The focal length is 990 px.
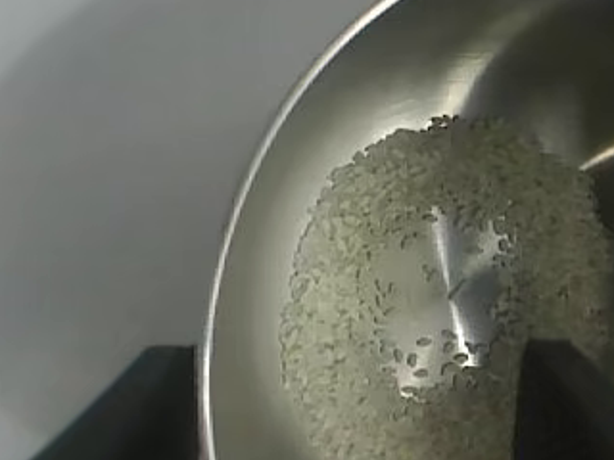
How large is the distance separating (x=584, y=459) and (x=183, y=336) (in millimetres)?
240

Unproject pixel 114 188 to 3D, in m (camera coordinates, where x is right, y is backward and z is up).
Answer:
(-0.060, -0.314, 0.013)

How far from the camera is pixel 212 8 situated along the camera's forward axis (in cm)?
31.9

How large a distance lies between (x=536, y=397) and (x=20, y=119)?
0.229m

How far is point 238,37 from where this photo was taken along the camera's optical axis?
323mm

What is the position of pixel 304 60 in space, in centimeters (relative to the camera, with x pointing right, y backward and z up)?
(-0.1, -33.0, 5.7)

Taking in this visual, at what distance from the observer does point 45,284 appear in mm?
310

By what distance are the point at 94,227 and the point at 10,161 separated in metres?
0.032

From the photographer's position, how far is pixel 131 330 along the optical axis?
320mm

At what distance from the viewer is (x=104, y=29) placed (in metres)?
0.309

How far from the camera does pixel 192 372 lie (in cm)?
12.0

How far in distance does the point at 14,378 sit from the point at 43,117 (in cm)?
7.8

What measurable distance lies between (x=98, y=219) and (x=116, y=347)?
41 millimetres

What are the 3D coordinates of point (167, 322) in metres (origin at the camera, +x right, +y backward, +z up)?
(-0.044, -0.323, -0.030)

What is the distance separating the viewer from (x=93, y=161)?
0.312m

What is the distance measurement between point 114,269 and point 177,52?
71 millimetres

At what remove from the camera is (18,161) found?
305 mm

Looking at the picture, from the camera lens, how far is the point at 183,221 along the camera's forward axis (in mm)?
322
